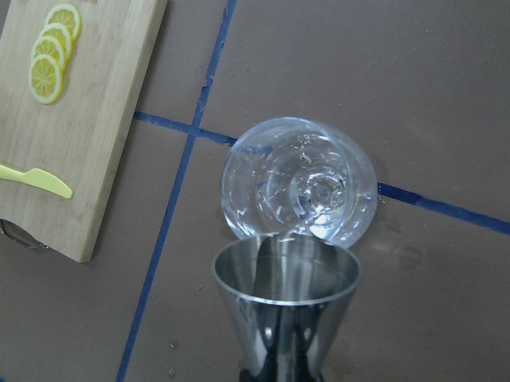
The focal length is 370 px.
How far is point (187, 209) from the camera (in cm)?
41.0
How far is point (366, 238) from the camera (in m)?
0.343
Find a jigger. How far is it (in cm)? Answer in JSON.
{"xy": [288, 284], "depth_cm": 20.5}
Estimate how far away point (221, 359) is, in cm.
39.0
